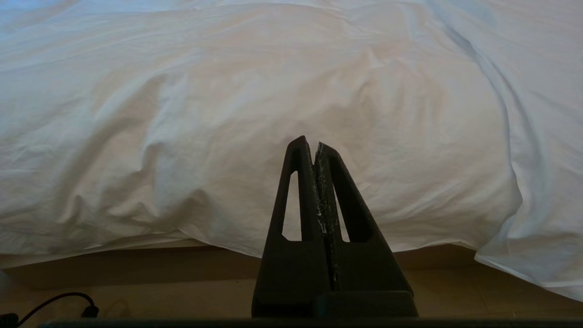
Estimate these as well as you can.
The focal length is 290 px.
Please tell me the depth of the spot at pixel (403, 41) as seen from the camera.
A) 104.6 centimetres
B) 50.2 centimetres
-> B
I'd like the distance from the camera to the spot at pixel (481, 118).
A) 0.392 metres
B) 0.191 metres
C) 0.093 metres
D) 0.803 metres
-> A
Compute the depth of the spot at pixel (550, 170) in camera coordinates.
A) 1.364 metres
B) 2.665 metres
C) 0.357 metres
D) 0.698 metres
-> C
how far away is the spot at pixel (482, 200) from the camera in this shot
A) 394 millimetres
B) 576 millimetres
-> A
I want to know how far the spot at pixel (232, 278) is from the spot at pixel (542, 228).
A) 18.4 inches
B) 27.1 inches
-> B
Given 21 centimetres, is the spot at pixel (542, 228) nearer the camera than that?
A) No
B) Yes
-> A
